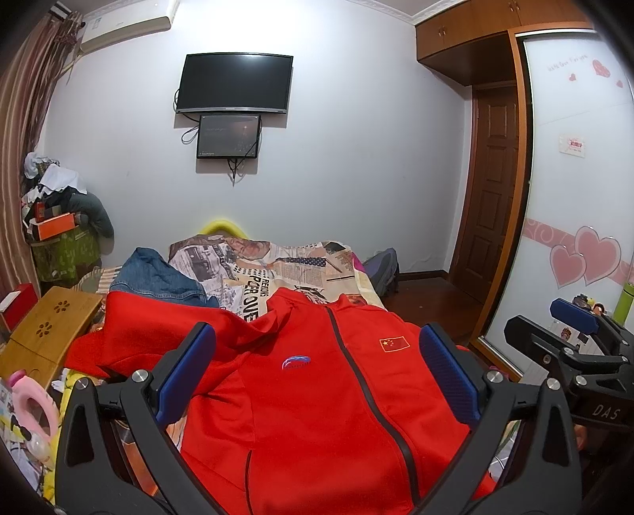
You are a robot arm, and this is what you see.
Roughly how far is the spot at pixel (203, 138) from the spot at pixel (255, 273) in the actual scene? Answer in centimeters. About 99.9 centimeters.
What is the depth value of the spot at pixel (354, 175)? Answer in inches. About 66.3 inches.
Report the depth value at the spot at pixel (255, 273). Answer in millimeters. About 817 millimeters.
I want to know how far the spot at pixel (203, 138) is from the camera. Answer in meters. About 1.236 meters.
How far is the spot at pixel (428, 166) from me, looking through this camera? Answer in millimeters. About 1831 millimeters.
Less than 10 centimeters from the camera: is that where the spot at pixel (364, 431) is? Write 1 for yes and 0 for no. 0
